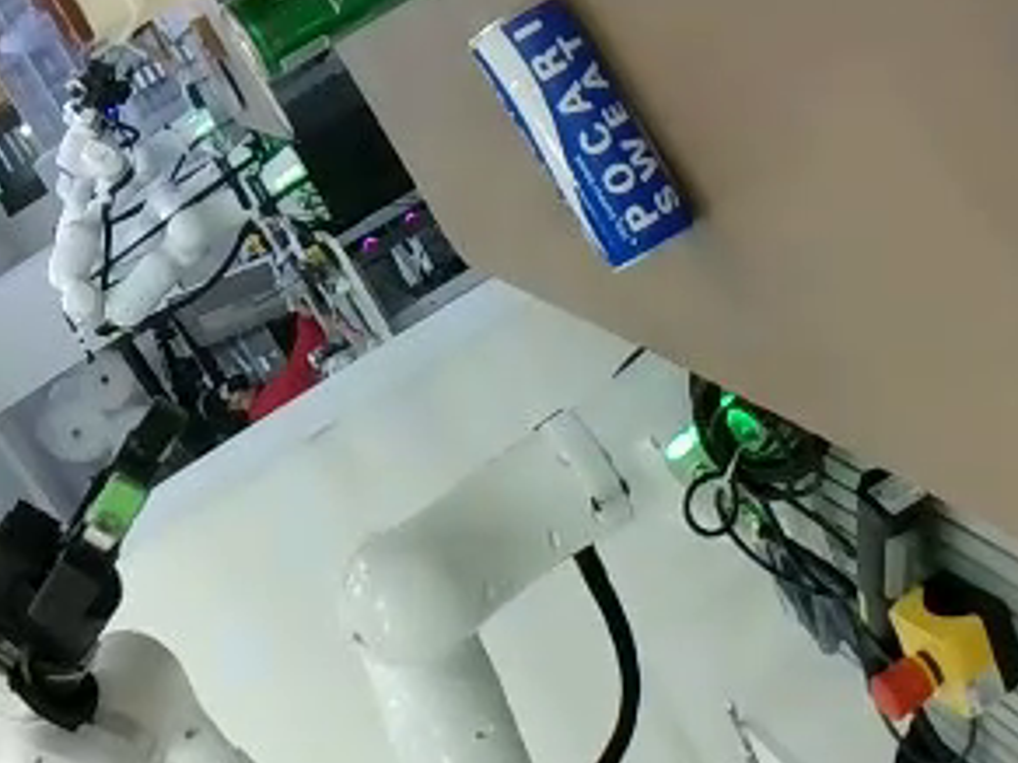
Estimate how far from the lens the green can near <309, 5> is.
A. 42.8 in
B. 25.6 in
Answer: B
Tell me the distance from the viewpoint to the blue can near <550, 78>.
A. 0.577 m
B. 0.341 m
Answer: A
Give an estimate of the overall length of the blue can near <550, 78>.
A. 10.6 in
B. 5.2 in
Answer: B
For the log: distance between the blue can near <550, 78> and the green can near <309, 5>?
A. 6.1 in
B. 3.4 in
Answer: A
